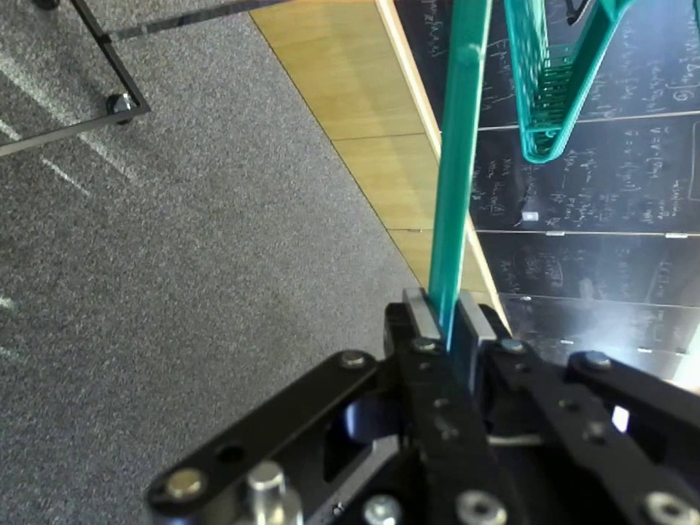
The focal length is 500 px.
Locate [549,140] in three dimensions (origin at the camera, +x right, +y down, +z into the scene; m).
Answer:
(0.313, -0.192, 0.790)

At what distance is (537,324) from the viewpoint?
514.2 centimetres

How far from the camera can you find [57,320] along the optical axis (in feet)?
5.167

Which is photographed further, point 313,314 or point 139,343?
point 313,314

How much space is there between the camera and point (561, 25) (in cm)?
204.3

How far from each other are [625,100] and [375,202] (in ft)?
5.759

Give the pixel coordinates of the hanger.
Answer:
[460, 146]

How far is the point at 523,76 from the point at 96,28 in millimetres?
1334

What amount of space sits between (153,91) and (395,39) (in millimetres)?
1097

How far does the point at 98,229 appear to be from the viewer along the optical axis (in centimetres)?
168.7

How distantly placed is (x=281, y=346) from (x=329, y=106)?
138.2cm

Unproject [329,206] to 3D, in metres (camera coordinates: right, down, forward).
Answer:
(-0.128, -0.356, 3.179)

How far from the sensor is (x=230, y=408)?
236.2 cm

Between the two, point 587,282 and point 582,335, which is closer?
point 587,282

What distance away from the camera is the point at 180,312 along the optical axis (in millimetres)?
2046

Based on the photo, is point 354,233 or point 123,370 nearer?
point 123,370

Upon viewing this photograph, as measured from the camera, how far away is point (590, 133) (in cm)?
258.3

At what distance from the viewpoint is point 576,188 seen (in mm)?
3009
